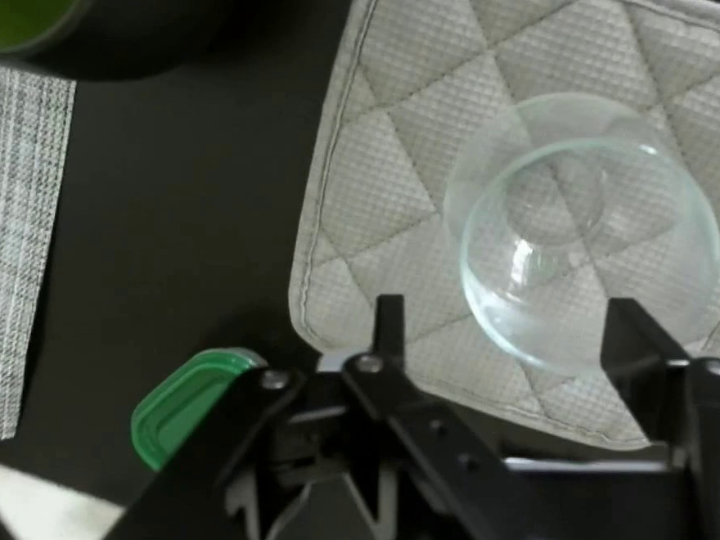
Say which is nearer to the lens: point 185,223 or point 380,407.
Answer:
Closer: point 380,407
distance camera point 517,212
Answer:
26.9 cm, roughly.
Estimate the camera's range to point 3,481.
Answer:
Approximately 40.2 cm.
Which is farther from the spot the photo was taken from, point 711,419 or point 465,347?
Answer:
Probably point 465,347.
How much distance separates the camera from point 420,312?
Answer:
The camera is 29.9 cm from point 420,312.
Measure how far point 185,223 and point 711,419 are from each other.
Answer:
Just about 26.9 cm.
